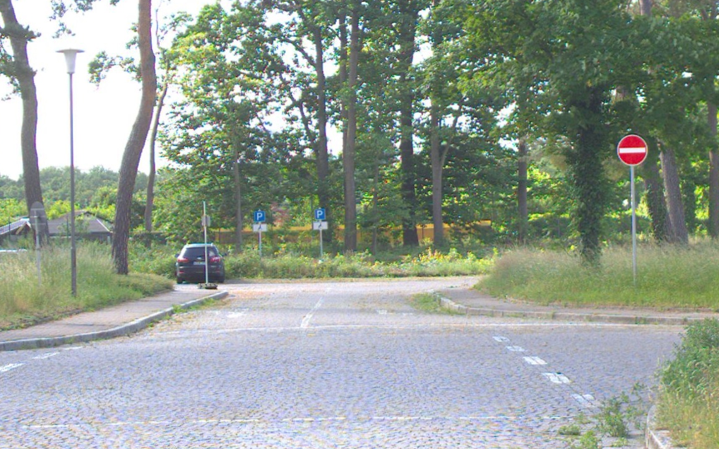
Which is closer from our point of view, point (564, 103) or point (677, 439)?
point (677, 439)

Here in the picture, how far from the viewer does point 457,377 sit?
894 inches

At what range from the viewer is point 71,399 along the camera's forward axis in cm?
2031

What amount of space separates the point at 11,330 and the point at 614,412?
745 inches

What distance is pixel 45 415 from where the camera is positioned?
1871 cm

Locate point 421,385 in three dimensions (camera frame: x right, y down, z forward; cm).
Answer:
(62, 159, 2142)

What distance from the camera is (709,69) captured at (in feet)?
151

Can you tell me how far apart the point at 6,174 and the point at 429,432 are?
37.5 m

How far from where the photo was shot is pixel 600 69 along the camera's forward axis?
43.5 m

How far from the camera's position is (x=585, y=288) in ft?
147

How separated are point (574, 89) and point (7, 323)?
43.9ft

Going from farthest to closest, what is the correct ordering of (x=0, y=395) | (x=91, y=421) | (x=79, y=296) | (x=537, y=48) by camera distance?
1. (x=537, y=48)
2. (x=79, y=296)
3. (x=0, y=395)
4. (x=91, y=421)

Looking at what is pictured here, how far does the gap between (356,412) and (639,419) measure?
7.93ft

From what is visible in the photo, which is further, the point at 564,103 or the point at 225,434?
the point at 564,103

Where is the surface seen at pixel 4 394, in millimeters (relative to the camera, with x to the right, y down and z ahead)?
(-3506, 1672, 21365)

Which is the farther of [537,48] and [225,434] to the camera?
[537,48]

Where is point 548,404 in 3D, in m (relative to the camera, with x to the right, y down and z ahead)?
(1.67, 1.59, 19.14)

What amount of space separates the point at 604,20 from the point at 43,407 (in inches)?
1036

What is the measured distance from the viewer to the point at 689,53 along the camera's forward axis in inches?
1724

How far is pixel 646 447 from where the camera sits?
1563 centimetres

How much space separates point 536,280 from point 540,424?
34813mm

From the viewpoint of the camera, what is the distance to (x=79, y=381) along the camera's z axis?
23074 mm

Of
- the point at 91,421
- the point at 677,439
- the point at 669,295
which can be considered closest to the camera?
the point at 677,439
